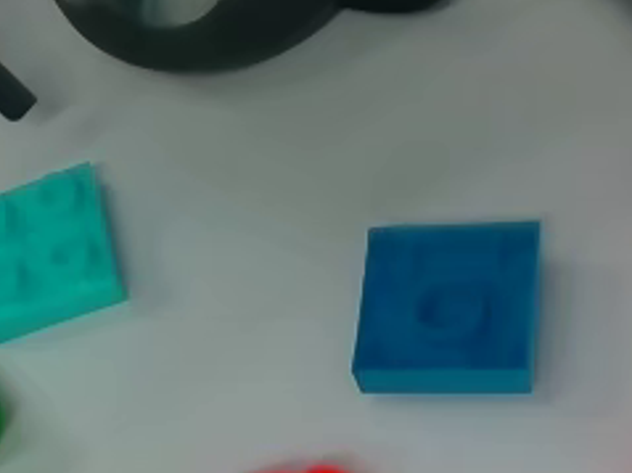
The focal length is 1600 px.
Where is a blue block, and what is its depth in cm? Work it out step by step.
Position in the image: (448, 326)
Edges: (363, 307), (538, 307)
Size in pixels = 538 − 363 = 175 px
Actual size ≈ 3.2 cm
Depth = focal length × actual size / size in pixels = 1600 × 3.2 / 175 = 29.3 cm
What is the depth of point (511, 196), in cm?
31.6
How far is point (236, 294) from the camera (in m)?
0.33
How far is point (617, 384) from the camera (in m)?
0.29
